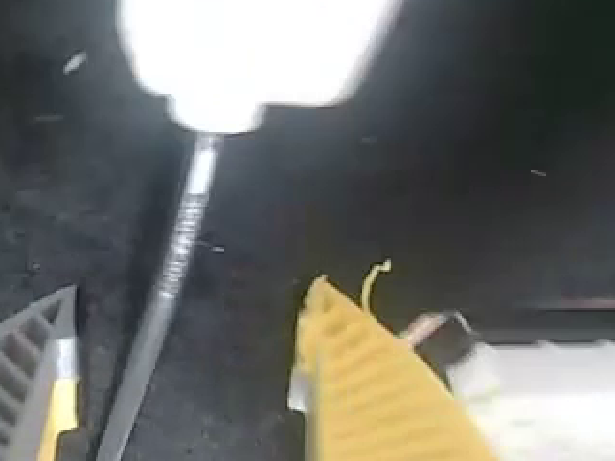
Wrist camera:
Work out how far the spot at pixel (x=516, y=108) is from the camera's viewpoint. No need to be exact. 15 centimeters
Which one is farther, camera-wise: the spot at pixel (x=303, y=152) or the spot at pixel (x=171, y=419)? the spot at pixel (x=171, y=419)
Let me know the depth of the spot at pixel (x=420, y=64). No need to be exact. 14 centimeters
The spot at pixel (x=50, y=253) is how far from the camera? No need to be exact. 14 centimeters
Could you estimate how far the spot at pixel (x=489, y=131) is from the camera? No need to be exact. 15 centimeters
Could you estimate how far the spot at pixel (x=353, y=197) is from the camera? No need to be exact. 15 centimeters
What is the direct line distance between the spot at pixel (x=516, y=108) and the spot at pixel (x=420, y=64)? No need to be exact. 2 centimeters
